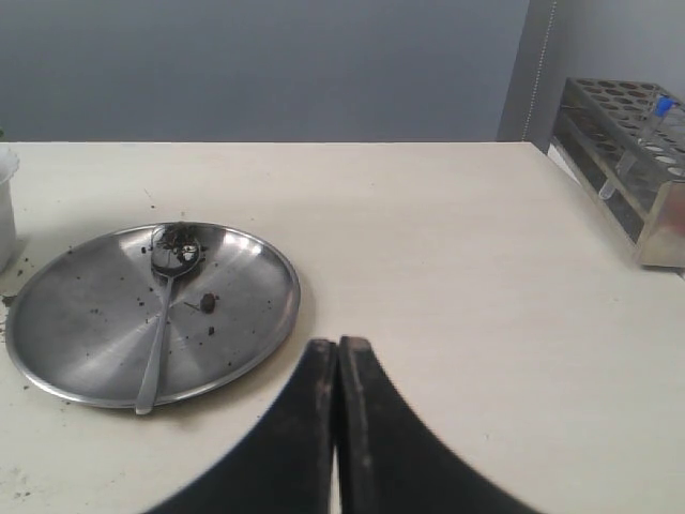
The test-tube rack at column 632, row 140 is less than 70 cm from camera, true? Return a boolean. true
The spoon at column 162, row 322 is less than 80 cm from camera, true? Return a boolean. true
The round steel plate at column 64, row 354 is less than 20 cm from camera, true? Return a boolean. false
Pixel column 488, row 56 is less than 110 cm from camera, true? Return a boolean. true
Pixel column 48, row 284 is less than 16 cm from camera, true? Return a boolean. false
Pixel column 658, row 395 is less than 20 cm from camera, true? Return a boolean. false
